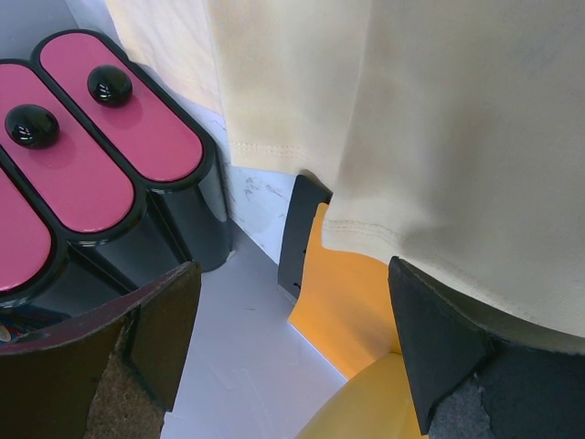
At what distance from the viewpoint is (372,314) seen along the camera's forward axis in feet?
0.780

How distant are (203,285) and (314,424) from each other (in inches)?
8.91

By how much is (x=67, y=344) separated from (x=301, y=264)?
205 mm

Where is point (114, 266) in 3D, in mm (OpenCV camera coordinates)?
(-139, 35, 270)

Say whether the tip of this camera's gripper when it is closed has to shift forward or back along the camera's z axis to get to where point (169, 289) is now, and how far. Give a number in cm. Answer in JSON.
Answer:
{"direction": "back", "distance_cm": 3.8}

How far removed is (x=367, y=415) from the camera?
0.218 m

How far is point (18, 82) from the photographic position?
0.275m

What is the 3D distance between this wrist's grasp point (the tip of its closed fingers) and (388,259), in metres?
0.045

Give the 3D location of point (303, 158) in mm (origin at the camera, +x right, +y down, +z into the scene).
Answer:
(3, -31, 181)

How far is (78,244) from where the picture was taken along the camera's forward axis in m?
0.228

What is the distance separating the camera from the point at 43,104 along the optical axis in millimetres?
268

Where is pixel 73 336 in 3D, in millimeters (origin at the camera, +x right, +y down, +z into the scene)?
(-46, 24, 72)

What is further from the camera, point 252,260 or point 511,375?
point 252,260

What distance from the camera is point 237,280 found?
41.7 centimetres

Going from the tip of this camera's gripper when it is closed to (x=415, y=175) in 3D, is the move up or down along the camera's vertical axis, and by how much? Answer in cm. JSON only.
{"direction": "up", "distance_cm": 3.5}

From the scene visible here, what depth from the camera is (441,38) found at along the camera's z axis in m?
0.093

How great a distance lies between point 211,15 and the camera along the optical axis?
147 mm

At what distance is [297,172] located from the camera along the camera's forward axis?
18.8 cm

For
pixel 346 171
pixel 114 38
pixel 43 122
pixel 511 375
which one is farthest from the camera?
pixel 114 38

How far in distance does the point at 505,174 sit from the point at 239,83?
11.5 cm

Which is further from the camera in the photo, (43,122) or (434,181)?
(43,122)

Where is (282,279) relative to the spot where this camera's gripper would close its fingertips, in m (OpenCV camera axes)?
(-0.012, 0.035, 0.181)

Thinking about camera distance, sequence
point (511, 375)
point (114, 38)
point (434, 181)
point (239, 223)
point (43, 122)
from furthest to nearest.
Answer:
point (239, 223) > point (114, 38) > point (43, 122) > point (434, 181) > point (511, 375)

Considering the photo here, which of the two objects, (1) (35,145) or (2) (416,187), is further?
(1) (35,145)

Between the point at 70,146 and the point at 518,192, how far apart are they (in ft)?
0.908

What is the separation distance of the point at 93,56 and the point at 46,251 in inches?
6.77

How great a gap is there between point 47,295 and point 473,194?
24.6 centimetres
